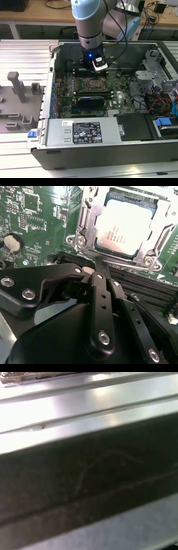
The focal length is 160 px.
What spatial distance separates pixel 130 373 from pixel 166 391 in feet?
0.189

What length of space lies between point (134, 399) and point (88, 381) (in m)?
0.066

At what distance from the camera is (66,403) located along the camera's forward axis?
20.8 cm

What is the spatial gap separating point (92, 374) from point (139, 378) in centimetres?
6.7

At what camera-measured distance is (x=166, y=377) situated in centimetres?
23.0

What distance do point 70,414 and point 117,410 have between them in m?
0.064

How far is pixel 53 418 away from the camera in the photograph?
20.3 cm

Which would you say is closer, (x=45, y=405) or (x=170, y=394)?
(x=45, y=405)

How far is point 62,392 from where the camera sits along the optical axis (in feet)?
0.688

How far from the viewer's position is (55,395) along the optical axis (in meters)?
0.208

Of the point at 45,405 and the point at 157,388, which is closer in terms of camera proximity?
the point at 45,405

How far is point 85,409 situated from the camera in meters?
0.210

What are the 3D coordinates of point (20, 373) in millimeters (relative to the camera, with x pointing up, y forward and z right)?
(105, 199, -81)

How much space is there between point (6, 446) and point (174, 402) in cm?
23.9

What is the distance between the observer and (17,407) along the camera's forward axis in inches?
7.86

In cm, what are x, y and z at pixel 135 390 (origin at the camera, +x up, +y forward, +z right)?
(9.8, 22.2, 6.5)

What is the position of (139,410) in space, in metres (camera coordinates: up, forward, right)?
(0.070, 0.221, 0.071)

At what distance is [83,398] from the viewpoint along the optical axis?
0.212 meters

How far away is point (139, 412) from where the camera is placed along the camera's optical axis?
0.723 feet

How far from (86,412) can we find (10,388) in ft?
0.313
